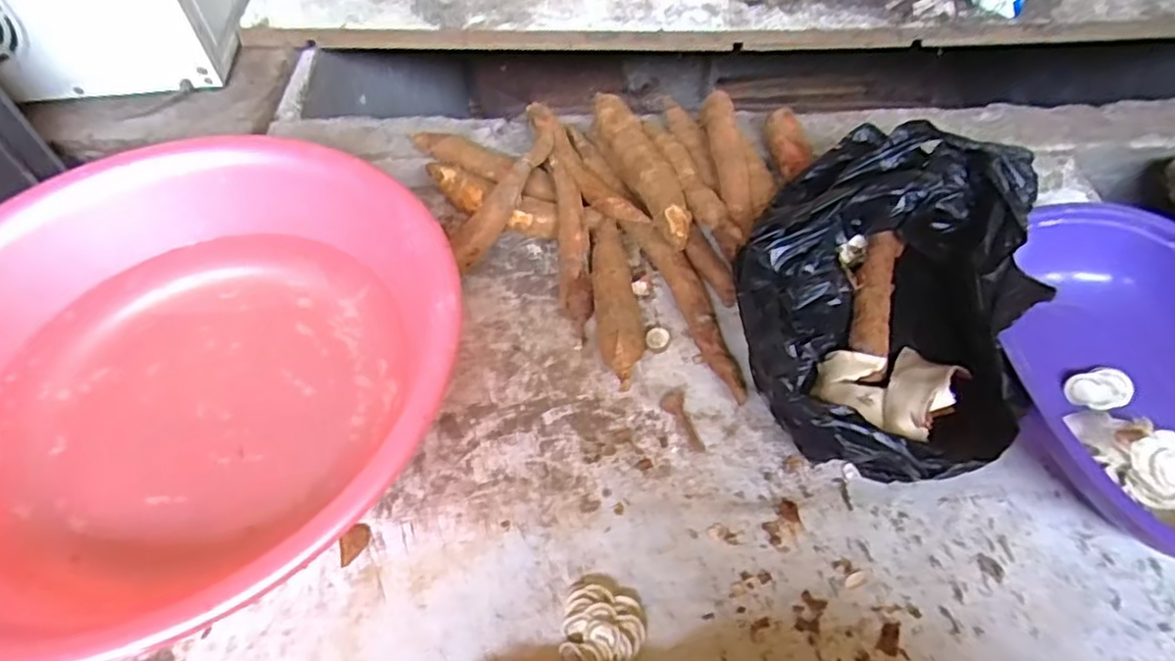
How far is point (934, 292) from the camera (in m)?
0.476
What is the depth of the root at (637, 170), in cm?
64.5
